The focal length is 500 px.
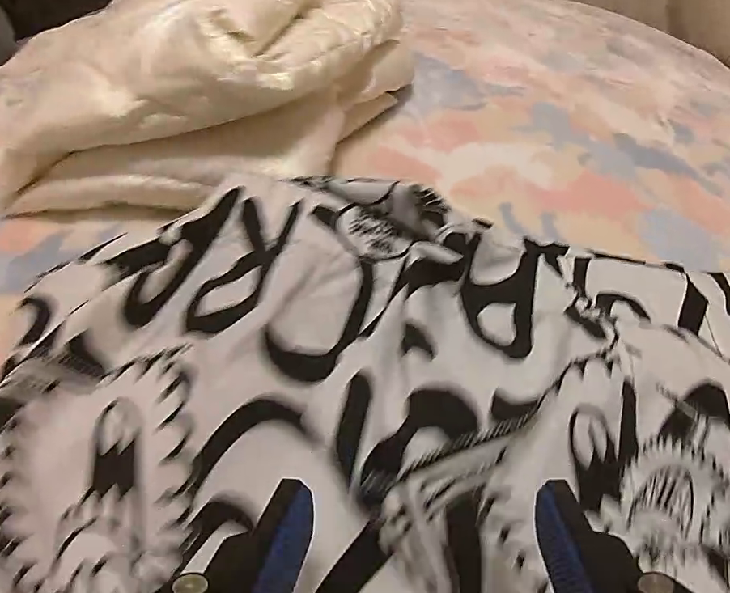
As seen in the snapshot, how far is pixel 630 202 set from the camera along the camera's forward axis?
41.1 cm

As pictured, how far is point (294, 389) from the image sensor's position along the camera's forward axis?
23.2 cm

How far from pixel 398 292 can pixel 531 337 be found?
76 mm

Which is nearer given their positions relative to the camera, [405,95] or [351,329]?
[351,329]

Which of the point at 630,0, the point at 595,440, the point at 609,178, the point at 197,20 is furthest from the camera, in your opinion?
the point at 630,0

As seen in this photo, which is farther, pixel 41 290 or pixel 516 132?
pixel 516 132

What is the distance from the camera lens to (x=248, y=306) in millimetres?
269

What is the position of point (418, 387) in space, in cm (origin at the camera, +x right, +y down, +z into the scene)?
(2.5, 4.2, 22.8)

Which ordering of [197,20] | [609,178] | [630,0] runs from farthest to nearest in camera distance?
1. [630,0]
2. [609,178]
3. [197,20]

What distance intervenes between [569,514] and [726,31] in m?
1.67

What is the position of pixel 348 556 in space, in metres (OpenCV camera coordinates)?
(-0.009, 0.102, 0.177)

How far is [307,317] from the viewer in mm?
266

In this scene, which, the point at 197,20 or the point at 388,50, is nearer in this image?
the point at 197,20

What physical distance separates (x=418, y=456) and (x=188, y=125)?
26.6 cm

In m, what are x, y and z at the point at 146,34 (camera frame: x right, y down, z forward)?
(-0.161, -0.191, 0.297)

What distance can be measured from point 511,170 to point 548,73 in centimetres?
34.0

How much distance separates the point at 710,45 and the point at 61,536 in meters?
1.76

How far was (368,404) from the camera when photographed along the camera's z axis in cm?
22.4

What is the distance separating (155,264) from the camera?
0.28m

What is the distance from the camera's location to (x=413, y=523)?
0.18 meters

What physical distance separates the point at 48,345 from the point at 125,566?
137mm

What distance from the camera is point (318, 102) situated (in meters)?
0.40

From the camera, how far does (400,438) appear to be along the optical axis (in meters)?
0.21
